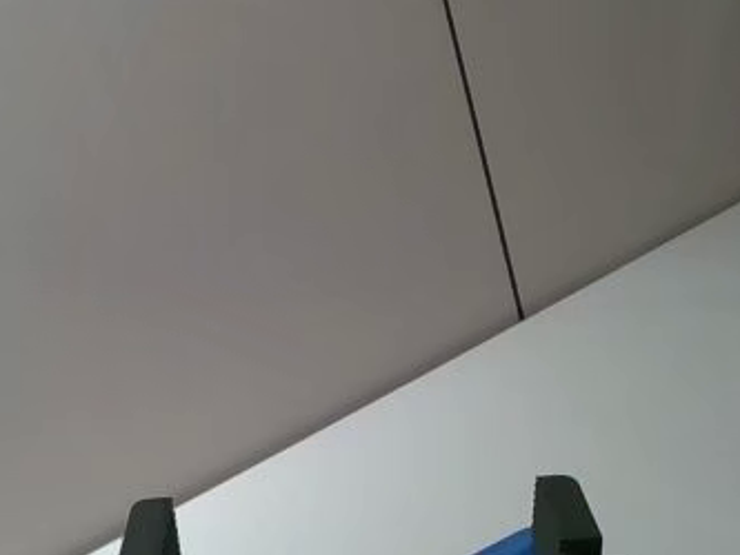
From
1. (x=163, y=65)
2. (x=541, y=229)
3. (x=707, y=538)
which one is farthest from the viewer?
(x=541, y=229)

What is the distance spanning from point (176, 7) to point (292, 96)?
3.59 inches

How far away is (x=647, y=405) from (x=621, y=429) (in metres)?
0.027

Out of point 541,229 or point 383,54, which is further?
point 541,229

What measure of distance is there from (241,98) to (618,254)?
344 mm

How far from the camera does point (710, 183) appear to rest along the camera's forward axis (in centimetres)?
74.7

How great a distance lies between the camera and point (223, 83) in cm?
52.3

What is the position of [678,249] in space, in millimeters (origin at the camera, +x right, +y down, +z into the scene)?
(244, -23, 713)

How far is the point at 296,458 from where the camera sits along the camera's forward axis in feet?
1.904

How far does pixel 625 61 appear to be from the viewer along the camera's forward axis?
675 mm

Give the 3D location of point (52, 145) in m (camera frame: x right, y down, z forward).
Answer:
(-0.179, -0.074, 0.479)

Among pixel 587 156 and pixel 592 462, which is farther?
pixel 587 156

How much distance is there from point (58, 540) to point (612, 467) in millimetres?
327

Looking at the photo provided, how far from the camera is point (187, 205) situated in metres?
0.527

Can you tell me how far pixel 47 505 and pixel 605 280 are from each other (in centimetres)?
43.7

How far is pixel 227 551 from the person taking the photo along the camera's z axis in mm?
506

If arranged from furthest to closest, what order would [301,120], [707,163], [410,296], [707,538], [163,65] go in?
[707,163]
[410,296]
[301,120]
[163,65]
[707,538]

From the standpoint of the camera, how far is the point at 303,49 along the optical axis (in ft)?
1.785

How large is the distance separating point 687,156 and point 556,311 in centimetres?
18.1

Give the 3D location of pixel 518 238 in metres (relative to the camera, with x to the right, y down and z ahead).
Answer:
(0.110, -0.030, 0.660)

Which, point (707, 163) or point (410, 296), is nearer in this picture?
point (410, 296)

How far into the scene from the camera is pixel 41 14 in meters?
0.462

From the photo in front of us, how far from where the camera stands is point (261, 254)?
558 millimetres
